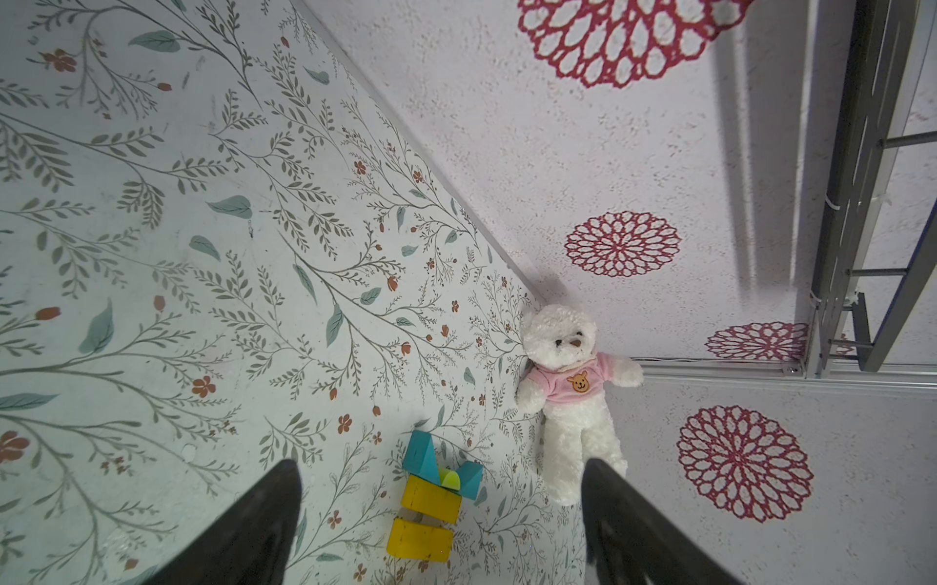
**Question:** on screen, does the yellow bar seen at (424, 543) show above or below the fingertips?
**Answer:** below

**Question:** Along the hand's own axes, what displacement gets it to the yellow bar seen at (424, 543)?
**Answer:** left: 2.5 centimetres, down: 31.7 centimetres, forward: 14.5 centimetres

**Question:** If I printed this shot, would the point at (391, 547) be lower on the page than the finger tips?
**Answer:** yes

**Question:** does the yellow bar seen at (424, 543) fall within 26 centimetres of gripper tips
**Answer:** no

